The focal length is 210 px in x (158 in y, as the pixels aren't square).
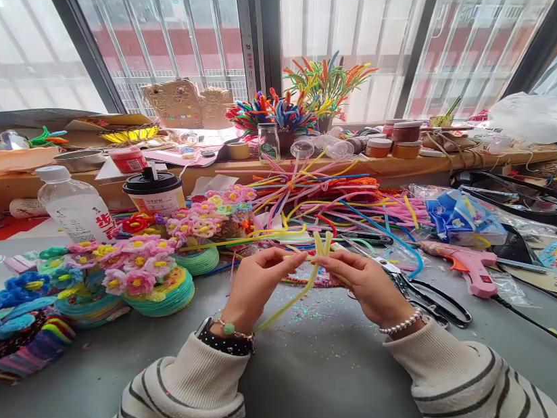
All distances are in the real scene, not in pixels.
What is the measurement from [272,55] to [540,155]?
1.023m

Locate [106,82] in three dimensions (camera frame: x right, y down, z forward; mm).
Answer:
(-732, -719, 875)

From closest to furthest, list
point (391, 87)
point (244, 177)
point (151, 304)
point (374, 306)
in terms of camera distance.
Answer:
point (374, 306)
point (151, 304)
point (244, 177)
point (391, 87)

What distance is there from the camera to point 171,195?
0.364 meters

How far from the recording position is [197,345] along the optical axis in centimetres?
20.4

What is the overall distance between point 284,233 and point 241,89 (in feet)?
3.195

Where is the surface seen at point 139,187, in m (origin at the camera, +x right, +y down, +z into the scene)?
(-0.225, -0.047, 0.351)

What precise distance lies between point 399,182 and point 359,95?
2.277 ft

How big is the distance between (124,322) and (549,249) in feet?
2.265

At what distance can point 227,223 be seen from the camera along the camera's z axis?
392 mm

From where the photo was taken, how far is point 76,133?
2.770 ft

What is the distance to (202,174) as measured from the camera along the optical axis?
0.533 m

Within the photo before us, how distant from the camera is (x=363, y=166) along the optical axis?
546 mm

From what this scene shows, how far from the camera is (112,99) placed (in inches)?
36.42

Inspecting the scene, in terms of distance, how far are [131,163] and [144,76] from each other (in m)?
0.844

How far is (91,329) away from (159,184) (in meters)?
0.271

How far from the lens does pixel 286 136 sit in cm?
62.1

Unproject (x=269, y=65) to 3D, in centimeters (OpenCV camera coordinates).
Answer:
(-3.6, -80.5, 84.6)

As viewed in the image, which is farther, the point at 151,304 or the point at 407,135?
the point at 407,135

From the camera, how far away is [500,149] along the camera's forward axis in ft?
1.964

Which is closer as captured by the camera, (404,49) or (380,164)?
(380,164)

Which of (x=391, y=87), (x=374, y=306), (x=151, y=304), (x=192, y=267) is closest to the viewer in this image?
(x=374, y=306)

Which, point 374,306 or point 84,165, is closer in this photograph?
point 374,306
